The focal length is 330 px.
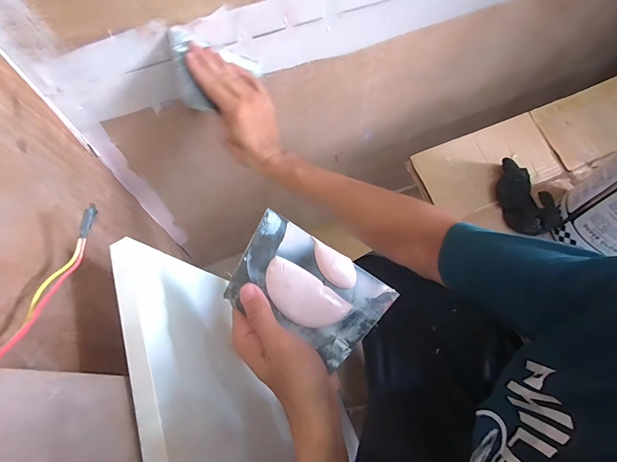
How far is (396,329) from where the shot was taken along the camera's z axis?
1.831ft

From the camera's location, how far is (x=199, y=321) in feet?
1.172

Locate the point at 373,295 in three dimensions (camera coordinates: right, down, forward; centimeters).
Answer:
(5.8, 5.8, 29.4)

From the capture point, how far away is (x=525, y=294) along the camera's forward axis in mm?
290

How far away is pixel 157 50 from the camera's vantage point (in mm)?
406

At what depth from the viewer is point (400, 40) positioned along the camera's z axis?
1.825 feet

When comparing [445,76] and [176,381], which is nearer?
[176,381]

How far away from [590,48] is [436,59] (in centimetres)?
51.3

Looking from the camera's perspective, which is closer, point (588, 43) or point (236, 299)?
point (236, 299)

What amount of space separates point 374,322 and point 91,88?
44.5 cm

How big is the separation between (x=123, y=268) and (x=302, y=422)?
207 mm

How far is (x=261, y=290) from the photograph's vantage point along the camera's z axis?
0.949 feet

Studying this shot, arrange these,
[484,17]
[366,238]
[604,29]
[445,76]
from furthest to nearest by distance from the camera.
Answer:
[604,29]
[445,76]
[484,17]
[366,238]

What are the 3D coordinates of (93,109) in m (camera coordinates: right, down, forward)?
(-0.290, -0.164, 0.437)

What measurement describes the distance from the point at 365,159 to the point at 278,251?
0.581 meters

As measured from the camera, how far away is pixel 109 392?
235mm

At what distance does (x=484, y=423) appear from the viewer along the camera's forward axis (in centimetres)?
34.8

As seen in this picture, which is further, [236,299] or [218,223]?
[218,223]

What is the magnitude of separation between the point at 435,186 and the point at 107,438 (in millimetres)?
559

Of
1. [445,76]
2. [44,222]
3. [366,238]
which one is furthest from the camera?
[445,76]

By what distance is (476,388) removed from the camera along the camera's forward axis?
19.21 inches

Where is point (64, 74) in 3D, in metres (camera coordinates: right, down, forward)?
(-0.290, -0.187, 0.388)

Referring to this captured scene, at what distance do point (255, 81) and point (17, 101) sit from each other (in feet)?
0.868
